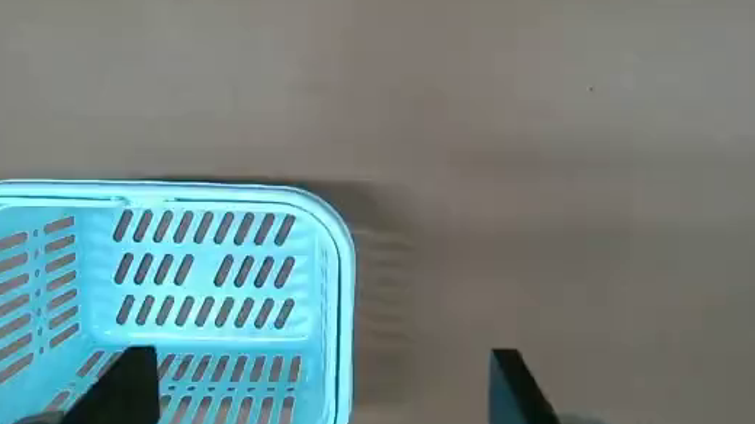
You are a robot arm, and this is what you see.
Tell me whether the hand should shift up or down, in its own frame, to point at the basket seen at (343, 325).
down
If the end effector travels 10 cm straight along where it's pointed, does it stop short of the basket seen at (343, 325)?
yes
